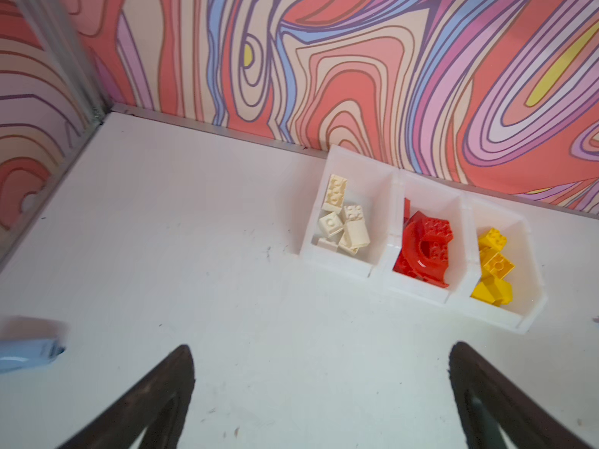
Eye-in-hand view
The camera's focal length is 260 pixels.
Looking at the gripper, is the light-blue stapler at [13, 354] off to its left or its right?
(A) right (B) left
(B)
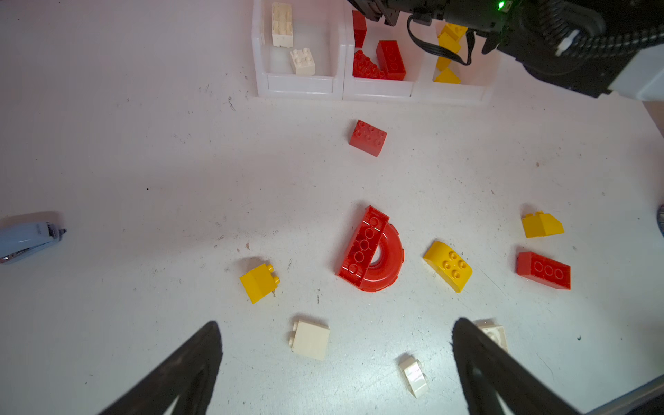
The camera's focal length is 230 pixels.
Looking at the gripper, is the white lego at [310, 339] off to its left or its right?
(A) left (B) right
(A)
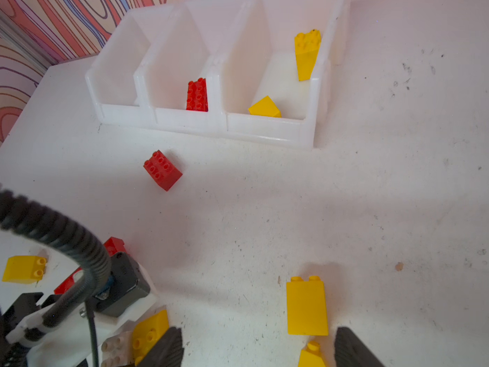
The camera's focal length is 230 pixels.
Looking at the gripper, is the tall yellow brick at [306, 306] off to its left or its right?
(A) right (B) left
(A)
